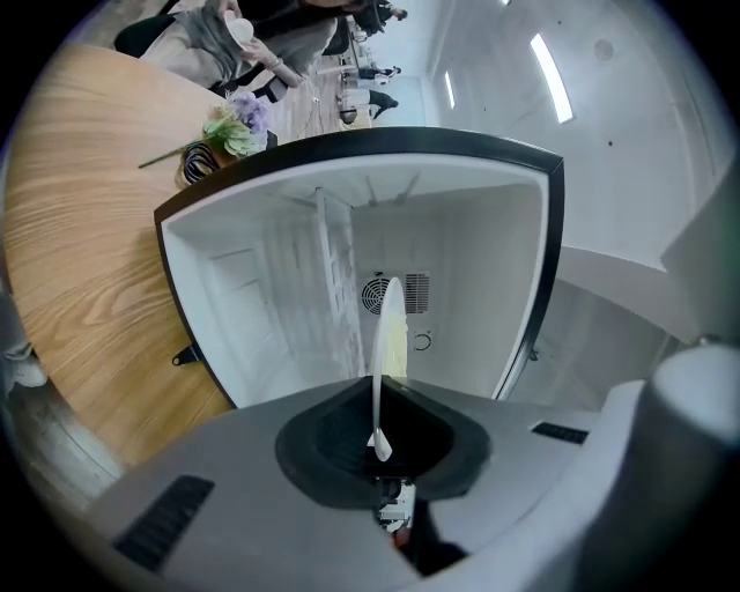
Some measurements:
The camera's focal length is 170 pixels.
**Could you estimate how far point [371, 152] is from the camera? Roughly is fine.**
4 inches

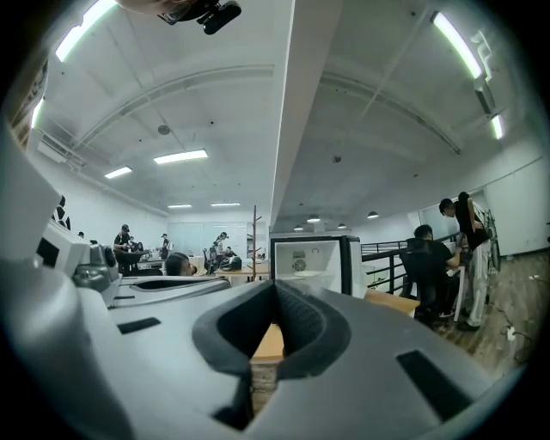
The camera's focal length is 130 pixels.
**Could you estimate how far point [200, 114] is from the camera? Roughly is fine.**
73 inches

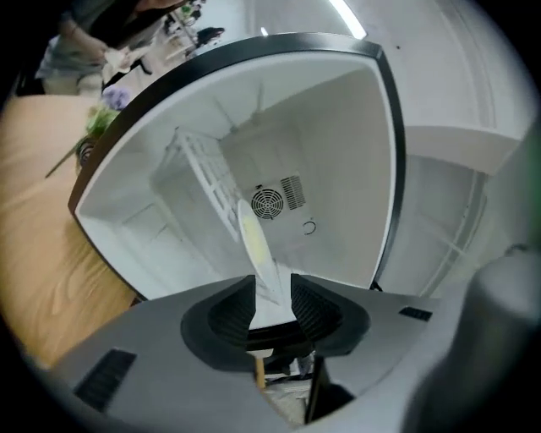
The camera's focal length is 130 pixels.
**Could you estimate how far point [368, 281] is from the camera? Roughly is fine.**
8 inches

